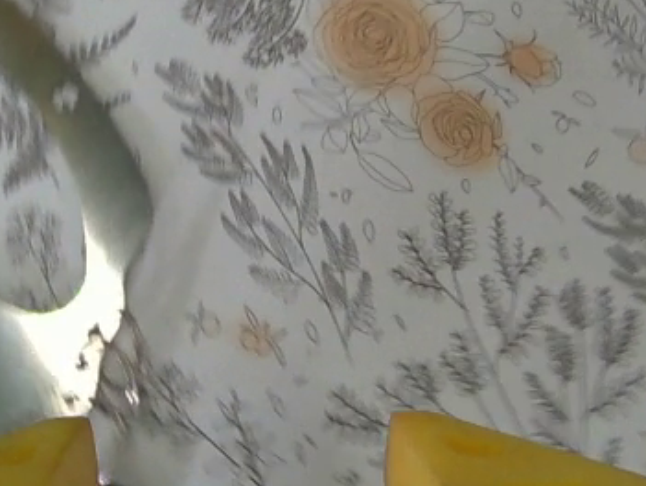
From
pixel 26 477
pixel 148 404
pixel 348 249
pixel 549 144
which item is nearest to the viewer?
pixel 26 477

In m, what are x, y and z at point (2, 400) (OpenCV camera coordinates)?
(-0.090, 0.044, 0.196)

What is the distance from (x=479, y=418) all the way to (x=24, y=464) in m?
0.170

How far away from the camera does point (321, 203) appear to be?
22.9 centimetres

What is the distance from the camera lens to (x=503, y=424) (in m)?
0.225

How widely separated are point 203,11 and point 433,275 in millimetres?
115

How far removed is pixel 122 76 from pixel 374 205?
0.300ft

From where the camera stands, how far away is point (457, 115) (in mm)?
246

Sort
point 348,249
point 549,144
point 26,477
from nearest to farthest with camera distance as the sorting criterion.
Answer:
point 26,477, point 348,249, point 549,144

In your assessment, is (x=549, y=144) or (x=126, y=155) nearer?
(x=126, y=155)

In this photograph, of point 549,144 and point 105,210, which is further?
point 549,144

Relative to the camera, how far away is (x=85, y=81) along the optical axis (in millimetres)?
221

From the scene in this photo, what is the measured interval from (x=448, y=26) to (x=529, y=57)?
0.030 meters

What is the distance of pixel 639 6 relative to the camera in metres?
0.272

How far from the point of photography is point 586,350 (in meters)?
0.236

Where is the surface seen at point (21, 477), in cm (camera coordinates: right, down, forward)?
(-3.1, 2.4, 7.3)

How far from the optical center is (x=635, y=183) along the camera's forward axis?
254 mm

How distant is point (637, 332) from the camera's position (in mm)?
241

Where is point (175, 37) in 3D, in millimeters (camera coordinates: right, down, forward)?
(-49, -68, 231)

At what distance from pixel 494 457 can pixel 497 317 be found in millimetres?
156

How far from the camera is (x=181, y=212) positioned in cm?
21.9

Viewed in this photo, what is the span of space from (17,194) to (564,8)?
201mm
